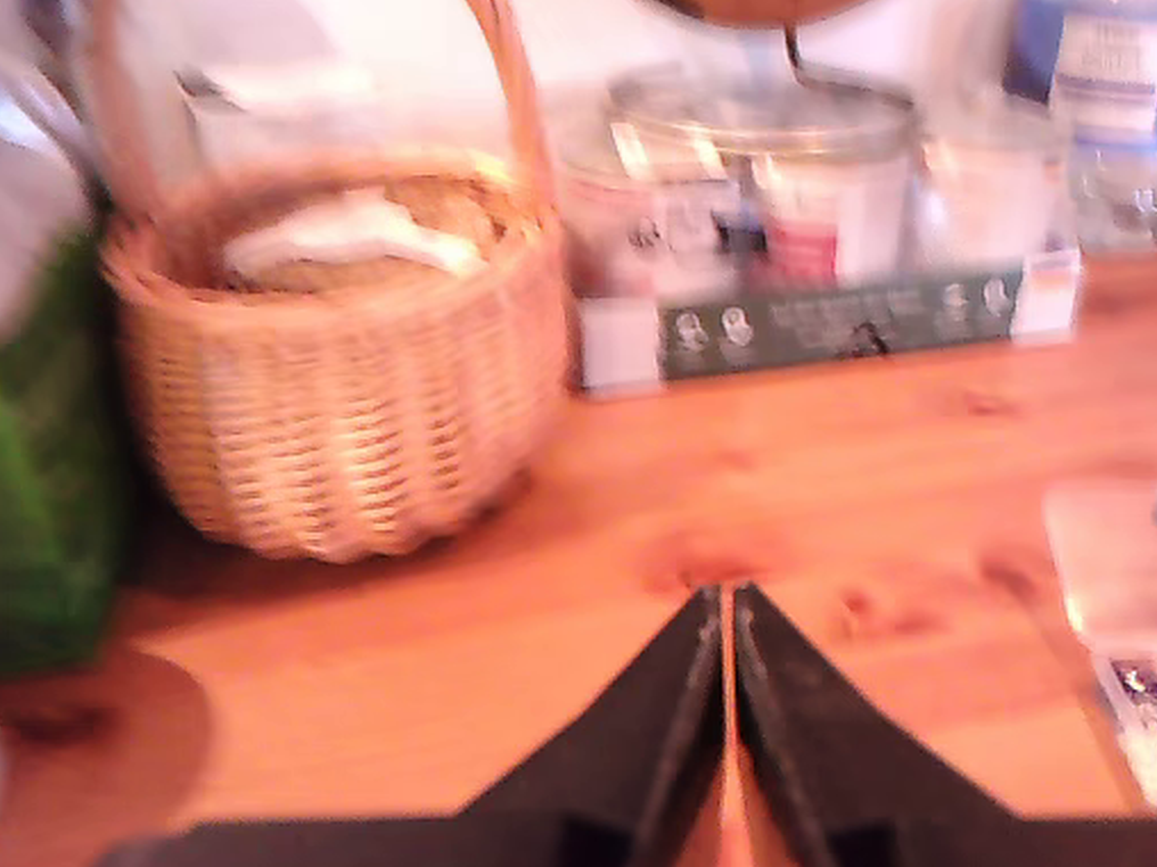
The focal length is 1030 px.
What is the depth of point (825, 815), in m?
0.079
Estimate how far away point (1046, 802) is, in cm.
33.1
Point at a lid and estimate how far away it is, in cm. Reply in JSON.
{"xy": [750, 117], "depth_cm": 62.3}
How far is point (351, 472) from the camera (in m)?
0.389
